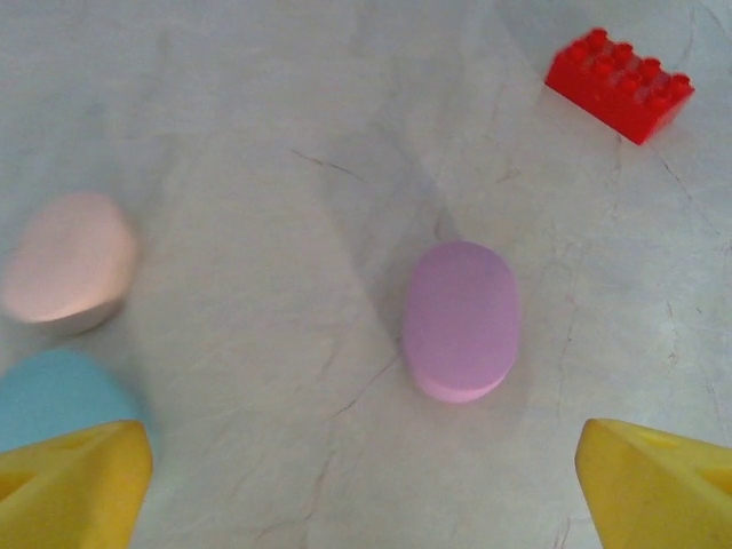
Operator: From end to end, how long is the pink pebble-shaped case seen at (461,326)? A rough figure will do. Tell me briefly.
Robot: I'd guess 6 cm.
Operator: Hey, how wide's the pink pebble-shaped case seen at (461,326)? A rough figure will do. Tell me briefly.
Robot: Around 4 cm, I'd say.
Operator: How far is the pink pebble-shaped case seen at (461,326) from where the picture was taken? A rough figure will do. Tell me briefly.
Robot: About 16 cm.
